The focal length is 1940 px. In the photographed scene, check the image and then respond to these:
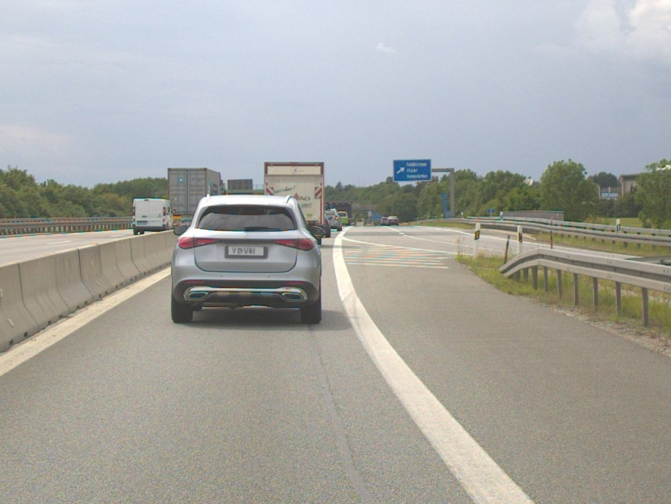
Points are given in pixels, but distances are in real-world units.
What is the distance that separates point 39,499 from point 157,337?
11.6m

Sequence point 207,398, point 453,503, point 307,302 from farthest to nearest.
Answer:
1. point 307,302
2. point 207,398
3. point 453,503

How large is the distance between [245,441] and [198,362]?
228 inches

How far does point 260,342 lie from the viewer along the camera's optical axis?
2072 cm

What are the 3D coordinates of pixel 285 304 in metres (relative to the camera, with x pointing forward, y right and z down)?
(23.03, -0.60, 0.62)

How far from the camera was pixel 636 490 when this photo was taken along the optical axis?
10382mm

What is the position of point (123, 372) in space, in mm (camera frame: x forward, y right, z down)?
(17162, -1880, 1055)

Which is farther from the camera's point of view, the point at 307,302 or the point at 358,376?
the point at 307,302

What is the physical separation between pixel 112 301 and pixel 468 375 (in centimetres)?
1240

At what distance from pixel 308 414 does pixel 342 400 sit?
38.2 inches

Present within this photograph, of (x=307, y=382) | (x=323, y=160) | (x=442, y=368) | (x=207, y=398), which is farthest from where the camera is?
(x=323, y=160)

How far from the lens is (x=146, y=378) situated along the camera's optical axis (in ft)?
55.2

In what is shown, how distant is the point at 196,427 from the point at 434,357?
6422 millimetres

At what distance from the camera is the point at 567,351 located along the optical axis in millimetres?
20081

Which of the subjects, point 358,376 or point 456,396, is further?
point 358,376

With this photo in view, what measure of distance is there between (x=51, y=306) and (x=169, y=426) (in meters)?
10.7

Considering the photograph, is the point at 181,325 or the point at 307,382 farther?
the point at 181,325

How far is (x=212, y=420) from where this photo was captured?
44.4 ft

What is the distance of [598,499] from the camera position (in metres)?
10.1

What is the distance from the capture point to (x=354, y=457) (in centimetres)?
1172

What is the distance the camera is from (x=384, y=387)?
16083 mm

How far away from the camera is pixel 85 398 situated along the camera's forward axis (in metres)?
14.9

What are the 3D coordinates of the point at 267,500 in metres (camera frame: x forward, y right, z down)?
(9.89, -0.35, 1.26)
